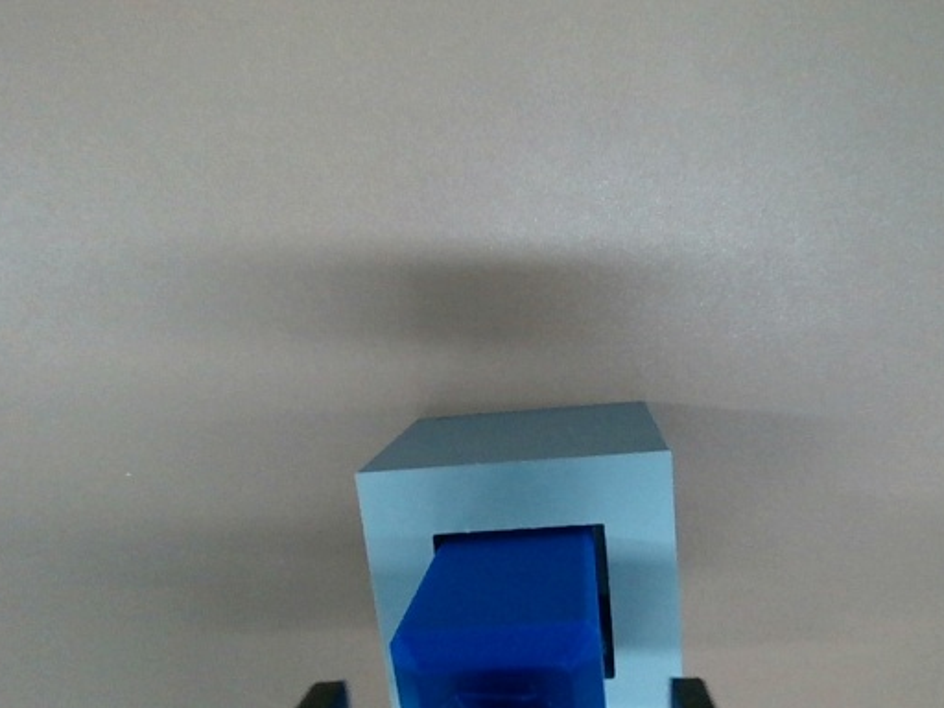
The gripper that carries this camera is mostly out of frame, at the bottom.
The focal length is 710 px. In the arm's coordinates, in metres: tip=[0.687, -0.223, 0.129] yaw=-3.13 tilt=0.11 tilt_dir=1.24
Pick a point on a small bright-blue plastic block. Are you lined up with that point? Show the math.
Small bright-blue plastic block: pixel (496, 646)
Going straight down, the gripper lands at: (514, 687)
Error right in the picture ≈ -0.003 m
Error up in the picture ≈ 0.011 m
Picture right, in the arm's axes = (cos(yaw), sin(yaw)) = (cos(-3.13), sin(-3.13)) = (-1.000, -0.012)
Picture up, in the arm's axes = (-sin(yaw), cos(yaw)) = (0.012, -1.000)
Move = error right × picture right + error up × picture up = -0.003 × (-1.000, -0.012) + 0.011 × (0.012, -1.000) = (0.003, -0.011) m
New position = tip + move = (0.687, -0.223) + (0.003, -0.011) = (0.690, -0.234) m
Length of the move = √(0.003² + (-0.011)²) = 0.011 m
Lined up (within 0.02 m)? 0.011 < 0.02, so yes
